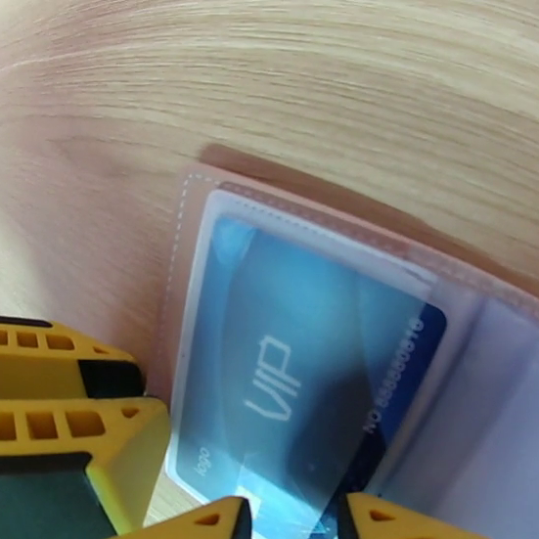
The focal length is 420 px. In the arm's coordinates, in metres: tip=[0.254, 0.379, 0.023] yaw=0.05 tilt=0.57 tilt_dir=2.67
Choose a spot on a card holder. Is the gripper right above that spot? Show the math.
Card holder: pixel (334, 358)
Where the gripper would land: (313, 493)
Offset right in the image ≈ 0.005 m
Offset up in the image ≈ 0.038 m
Image right, in the arm's axes = (cos(yaw), sin(yaw)) = (cos(0.05), sin(0.05)) = (0.999, 0.050)
Image up, in the arm's axes = (-sin(yaw), cos(yaw)) = (-0.050, 0.999)
Move = offset right * image right + offset up * image up = 0.005 * (0.999, 0.050) + 0.038 * (-0.050, 0.999) = (0.003, 0.038) m
Target = tip + move = (0.254, 0.379) + (0.003, 0.038) = (0.257, 0.417) m
Length of the move = sqrt(0.003^2 + 0.038^2) = 0.038 m
Lined up (within 0.02 m)? 0.038 >= 0.02, so no
